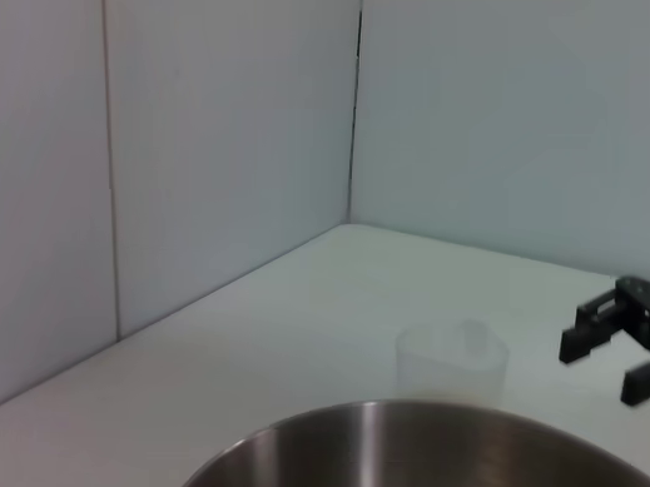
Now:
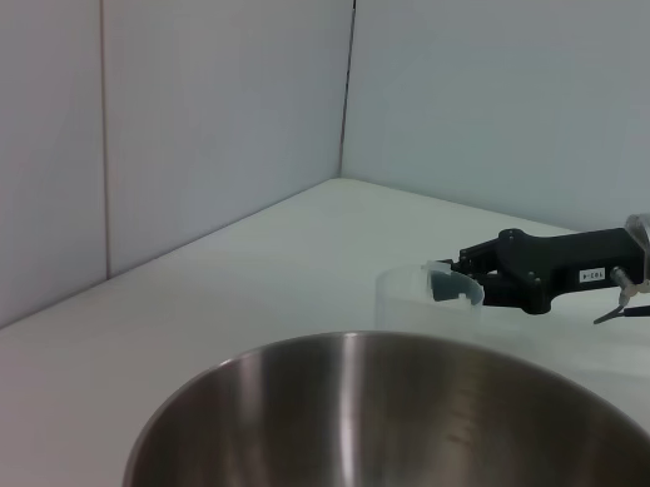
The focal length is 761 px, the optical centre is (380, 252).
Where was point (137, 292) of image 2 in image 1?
[146, 354]
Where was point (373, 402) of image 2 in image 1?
[395, 475]
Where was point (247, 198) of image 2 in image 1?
[256, 250]
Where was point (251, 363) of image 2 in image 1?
[265, 441]
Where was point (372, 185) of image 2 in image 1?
[382, 230]
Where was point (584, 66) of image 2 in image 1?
[593, 105]
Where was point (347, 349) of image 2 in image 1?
[366, 420]
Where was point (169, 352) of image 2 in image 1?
[181, 419]
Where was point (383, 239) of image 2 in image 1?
[396, 287]
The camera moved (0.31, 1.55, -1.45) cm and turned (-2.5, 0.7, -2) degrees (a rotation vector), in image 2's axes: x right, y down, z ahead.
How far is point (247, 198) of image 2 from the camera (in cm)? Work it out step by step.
Match in image 1: (256, 250)
Lens distortion: small
Without the rotation = (256, 250) rotated by (2.5, -0.7, 2) degrees = (247, 212)
Shift in y = 212 − 198 = 14 px
Pixels from centre = 212 − 252 = -40 px
Depth = (focal length × move down − pixels from centre × move ahead) / shift = (761 × 1.55 − (-40) × (-1.45)) / 14 = (1179.55 − 58) / 14 = 1121.55 / 14 = 80.1 cm
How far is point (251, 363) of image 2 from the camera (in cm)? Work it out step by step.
Match in image 1: (265, 441)
Lens distortion: small
Without the rotation = (265, 441) rotated by (2.5, -0.7, 2) degrees = (251, 402)
Shift in y = 402 − 363 = 39 px
Pixels from centre = 402 − 252 = 150 px
Depth = (focal length × move down − pixels from centre × move ahead) / shift = (761 × 1.55 − 150 × (-1.45)) / 39 = (1179.55 − (-217.5)) / 39 = 1397.05 / 39 = 35.8 cm
